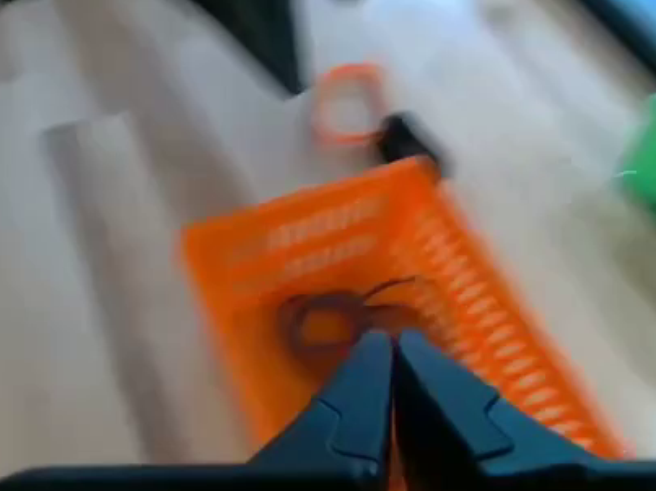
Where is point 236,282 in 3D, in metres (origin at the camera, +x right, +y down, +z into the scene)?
(-0.039, 0.016, 0.227)

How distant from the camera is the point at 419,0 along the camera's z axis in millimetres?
394

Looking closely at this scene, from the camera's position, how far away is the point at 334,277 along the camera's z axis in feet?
0.83

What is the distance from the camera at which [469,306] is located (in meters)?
0.22

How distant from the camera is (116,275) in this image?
24.3 cm

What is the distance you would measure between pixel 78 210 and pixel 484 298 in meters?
0.19

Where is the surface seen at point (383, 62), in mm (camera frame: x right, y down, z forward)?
(37, -121, 351)

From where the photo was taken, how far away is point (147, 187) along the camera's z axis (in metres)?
0.27

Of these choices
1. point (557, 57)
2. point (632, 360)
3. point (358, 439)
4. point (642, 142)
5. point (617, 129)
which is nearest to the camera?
point (358, 439)

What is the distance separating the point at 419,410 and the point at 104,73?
11.64 inches

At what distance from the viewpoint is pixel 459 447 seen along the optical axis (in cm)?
6.2

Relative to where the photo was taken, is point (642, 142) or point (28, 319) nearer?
point (28, 319)

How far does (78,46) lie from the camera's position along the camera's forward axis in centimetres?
31.6

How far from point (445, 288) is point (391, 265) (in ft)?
0.12

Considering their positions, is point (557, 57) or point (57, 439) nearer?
point (57, 439)

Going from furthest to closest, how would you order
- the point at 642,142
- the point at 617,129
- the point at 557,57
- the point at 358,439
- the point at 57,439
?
the point at 557,57 > the point at 617,129 > the point at 642,142 > the point at 57,439 > the point at 358,439

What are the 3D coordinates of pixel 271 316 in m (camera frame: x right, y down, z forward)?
(-0.026, 0.032, 0.240)

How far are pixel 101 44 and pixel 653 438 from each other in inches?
14.36

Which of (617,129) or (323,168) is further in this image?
(617,129)

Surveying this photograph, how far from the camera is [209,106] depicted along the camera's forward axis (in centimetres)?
30.6

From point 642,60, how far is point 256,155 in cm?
30.8

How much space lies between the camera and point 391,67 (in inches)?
13.76

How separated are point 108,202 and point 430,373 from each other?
224 millimetres
